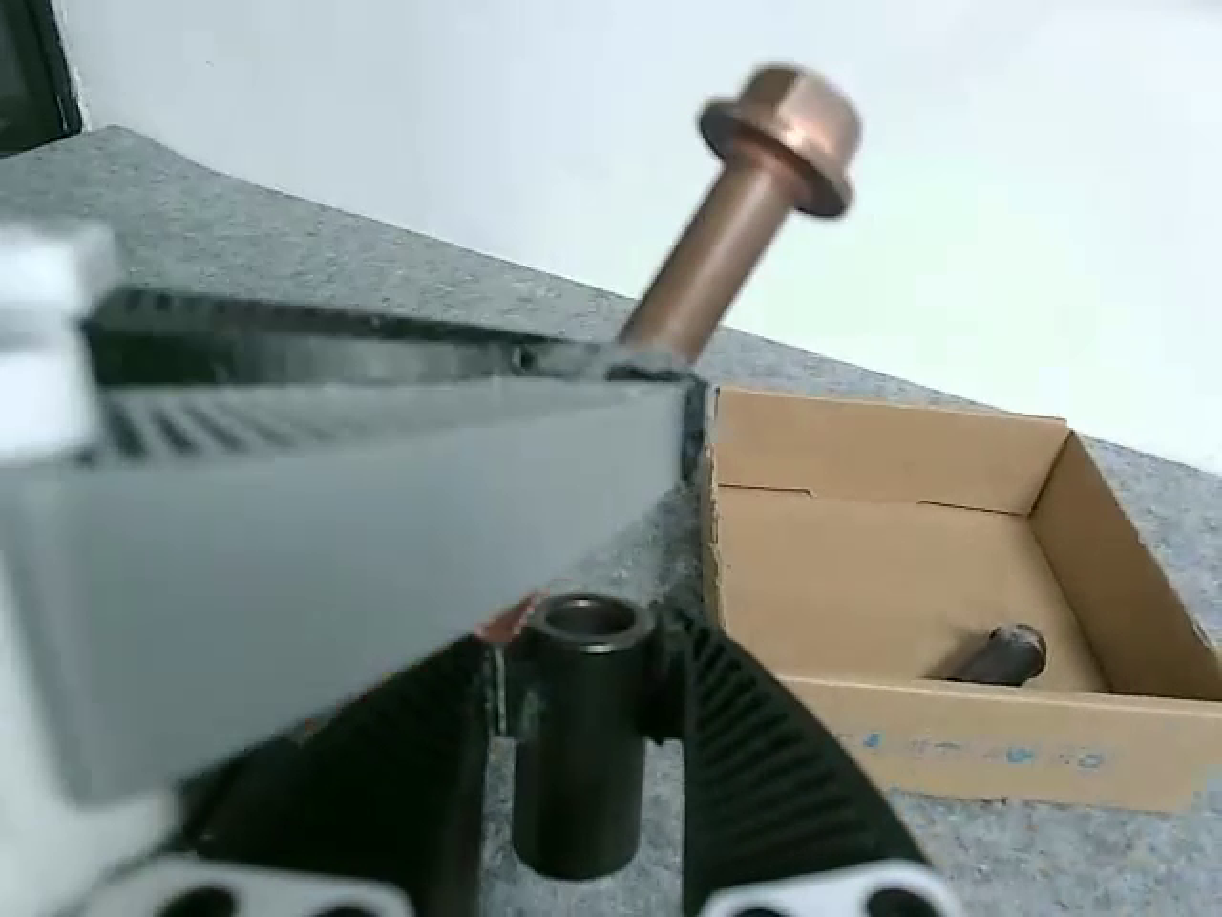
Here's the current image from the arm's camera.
What does the dark metal sleeve seen at column 587, row 644 measure across? Reply in plain English. Just about 1.7 cm.
how far apart the dark metal sleeve seen at column 587, row 644 and the cardboard box seen at column 881, row 533
Reply in plain English. Roughly 28.6 cm in a straight line.
Tell me how long the dark metal sleeve seen at column 587, row 644 is, end to end. Reply in plain English. close to 3.8 cm
